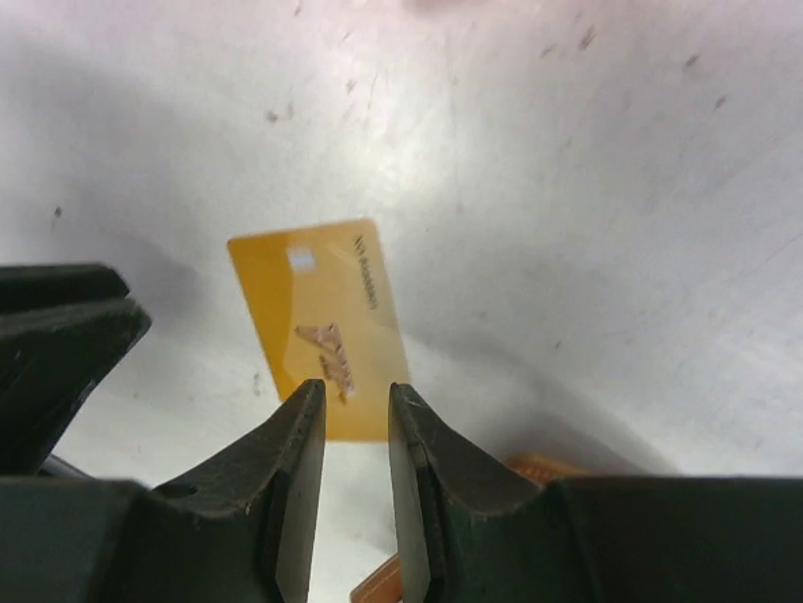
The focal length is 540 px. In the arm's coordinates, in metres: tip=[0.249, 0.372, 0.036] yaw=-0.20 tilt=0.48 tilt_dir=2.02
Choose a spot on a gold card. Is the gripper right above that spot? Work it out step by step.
Gold card: pixel (316, 285)
Spot straight below the gripper: (388, 332)
Gap right in the image ≈ -0.025 m
Gap up in the image ≈ 0.014 m
Image right, in the arm's axes = (cos(yaw), sin(yaw)) = (cos(-0.20), sin(-0.20)) = (0.980, -0.199)
Image up, in the arm's axes = (-sin(yaw), cos(yaw)) = (0.199, 0.980)
Move = gap right · image right + gap up · image up = -0.025 · (0.980, -0.199) + 0.014 · (0.199, 0.980) = (-0.022, 0.019) m
Target = tip + move = (0.249, 0.372) + (-0.022, 0.019) = (0.227, 0.391) m
Length of the move = √((-0.022)² + 0.019²) = 0.029 m
Lined up (within 0.02 m)? 0.029 ≥ 0.02, so no
